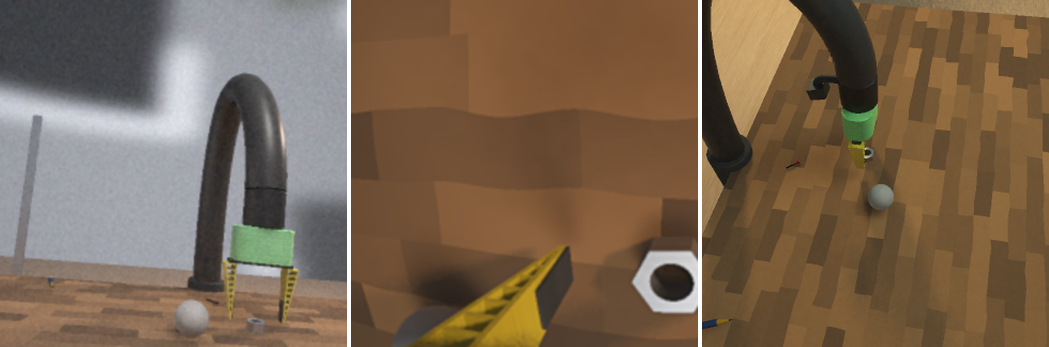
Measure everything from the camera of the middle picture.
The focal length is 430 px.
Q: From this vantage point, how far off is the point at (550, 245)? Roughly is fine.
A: 7 inches
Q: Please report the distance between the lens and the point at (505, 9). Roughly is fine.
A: 6 inches
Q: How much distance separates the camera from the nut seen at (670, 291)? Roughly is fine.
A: 6 inches
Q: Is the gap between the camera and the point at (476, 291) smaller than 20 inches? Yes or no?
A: Yes
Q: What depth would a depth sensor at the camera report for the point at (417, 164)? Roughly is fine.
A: 8 inches
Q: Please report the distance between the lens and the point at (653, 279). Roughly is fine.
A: 6 inches
